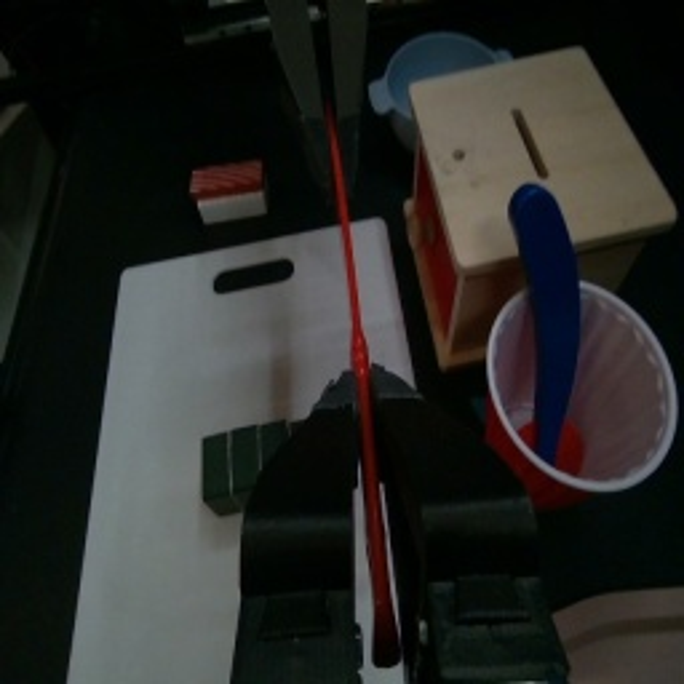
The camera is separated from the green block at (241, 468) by 28 centimetres.
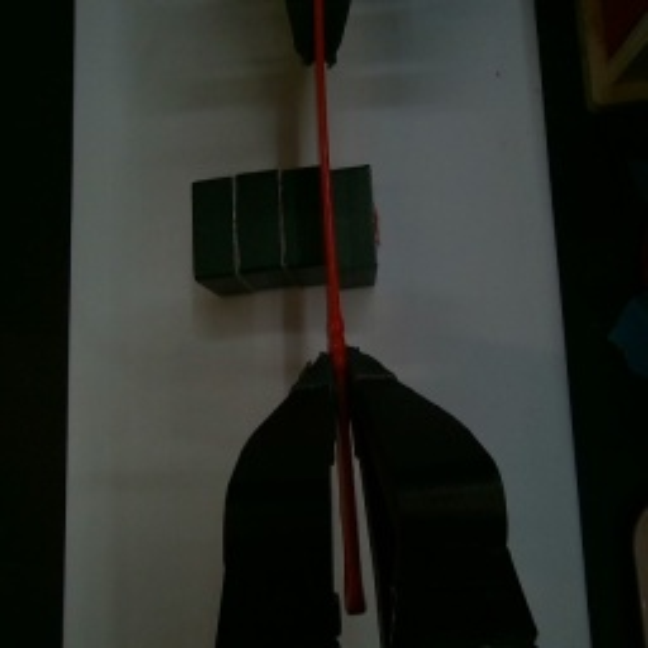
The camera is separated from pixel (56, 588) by 19 centimetres.
